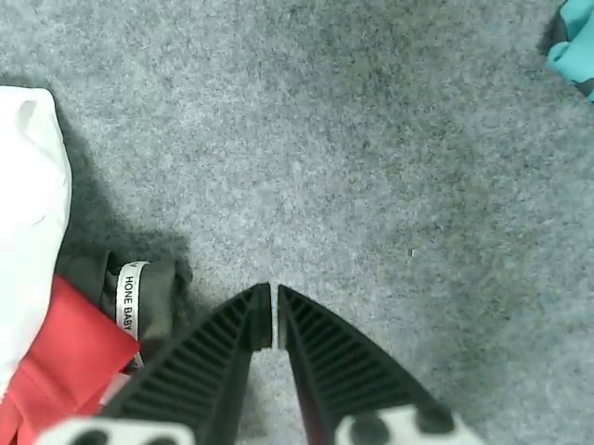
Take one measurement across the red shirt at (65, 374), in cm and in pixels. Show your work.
True size ≈ 3.3 cm
Edge pixels: (24, 357), (104, 391)
Apparent size = √((104 - 24)² + (391 - 357)²) = 87 px
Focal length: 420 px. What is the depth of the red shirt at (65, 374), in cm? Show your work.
Distance = focal length × true size / apparent size = 420 × 3.3 / 87 = 15.9 cm
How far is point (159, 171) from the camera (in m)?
0.20
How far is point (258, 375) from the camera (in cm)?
24.3
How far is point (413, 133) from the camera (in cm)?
19.3
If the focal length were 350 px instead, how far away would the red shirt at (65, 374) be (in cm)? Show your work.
Distance = focal length × true size / apparent size = 350 × 3.3 / 87 = 13.3 cm
